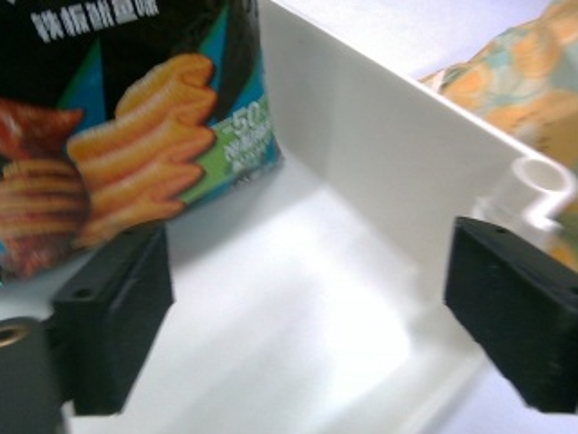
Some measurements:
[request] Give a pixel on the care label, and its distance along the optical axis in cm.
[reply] I don't see a care label.
[request] Now find how far the point at column 400, row 393 is from the point at column 217, row 241. Answer in cm.
[reply] 10.9 centimetres.
[request] What distance separates the point at column 29, row 288 from the camera? Answer in cm.
[reply] 17.0 centimetres.
[request] Point to the tray floor.
[reply] column 286, row 306
